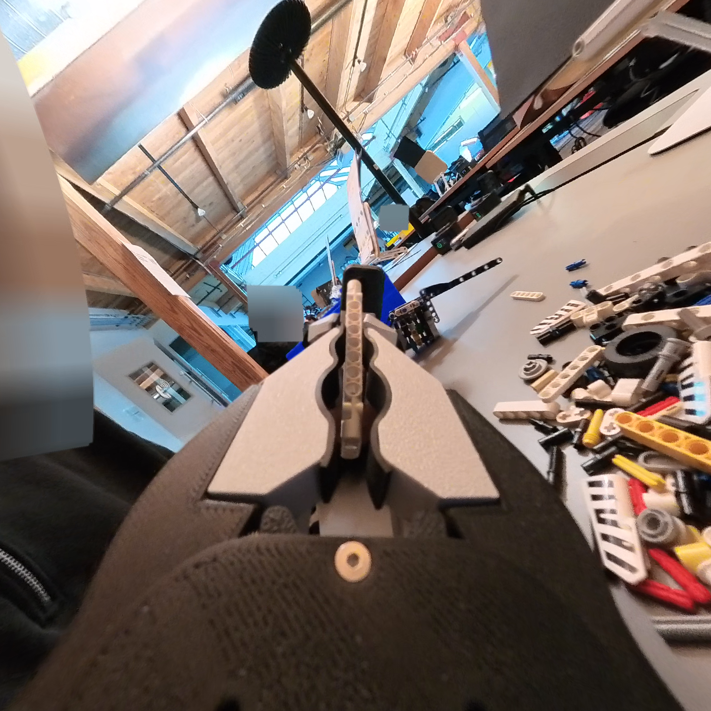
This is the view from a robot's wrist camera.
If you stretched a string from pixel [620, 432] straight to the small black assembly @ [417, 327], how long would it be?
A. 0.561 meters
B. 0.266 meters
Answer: B.
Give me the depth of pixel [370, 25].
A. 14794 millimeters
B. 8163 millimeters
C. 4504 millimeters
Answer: C.
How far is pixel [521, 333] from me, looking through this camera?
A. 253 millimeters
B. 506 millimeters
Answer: A.
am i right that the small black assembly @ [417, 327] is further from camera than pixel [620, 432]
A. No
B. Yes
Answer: B.
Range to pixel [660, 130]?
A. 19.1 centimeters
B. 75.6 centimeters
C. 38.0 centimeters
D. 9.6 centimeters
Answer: C.
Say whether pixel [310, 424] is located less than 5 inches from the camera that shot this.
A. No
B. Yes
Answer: B.
